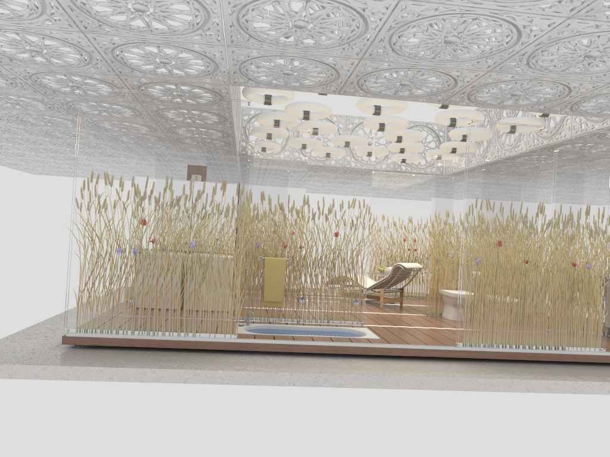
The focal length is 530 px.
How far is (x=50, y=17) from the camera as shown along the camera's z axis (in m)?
4.23

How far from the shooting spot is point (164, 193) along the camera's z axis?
566 cm

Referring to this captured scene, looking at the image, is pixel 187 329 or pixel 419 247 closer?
pixel 187 329

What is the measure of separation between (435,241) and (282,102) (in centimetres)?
336

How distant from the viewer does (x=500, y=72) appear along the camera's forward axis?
4.93 metres

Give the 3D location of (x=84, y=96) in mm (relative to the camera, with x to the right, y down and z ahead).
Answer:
(-2322, -1392, 5572)

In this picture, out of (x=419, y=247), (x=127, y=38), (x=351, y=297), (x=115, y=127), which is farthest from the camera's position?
(x=419, y=247)

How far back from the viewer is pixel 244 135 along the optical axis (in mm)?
5754

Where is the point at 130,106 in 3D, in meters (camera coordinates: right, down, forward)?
(-1.86, -1.30, 5.62)

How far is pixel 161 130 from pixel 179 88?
758 millimetres

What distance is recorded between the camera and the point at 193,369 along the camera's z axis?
501 cm

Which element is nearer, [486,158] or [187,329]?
[187,329]

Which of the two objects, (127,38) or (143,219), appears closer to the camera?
(127,38)

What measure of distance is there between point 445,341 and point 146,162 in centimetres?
402

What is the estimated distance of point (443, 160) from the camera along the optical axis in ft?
28.2

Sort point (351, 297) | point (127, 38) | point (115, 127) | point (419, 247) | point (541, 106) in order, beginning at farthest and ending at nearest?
1. point (419, 247)
2. point (351, 297)
3. point (541, 106)
4. point (115, 127)
5. point (127, 38)

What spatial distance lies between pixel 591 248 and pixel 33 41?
632cm

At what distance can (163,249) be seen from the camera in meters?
5.65

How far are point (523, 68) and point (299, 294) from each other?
12.6 ft

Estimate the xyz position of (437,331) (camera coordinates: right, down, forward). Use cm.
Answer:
(177, 137, 707)

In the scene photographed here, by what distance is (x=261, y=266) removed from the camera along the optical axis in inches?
276

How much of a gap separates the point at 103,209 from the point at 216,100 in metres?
1.67

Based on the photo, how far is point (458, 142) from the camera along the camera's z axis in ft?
32.3
